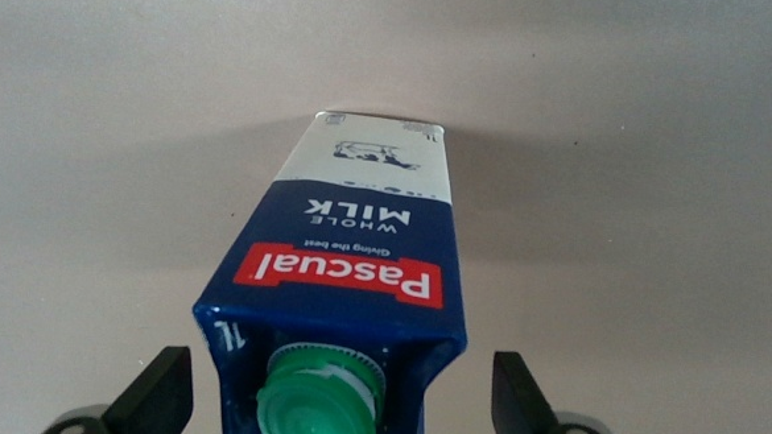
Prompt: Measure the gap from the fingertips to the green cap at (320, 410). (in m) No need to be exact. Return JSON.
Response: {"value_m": 0.05}

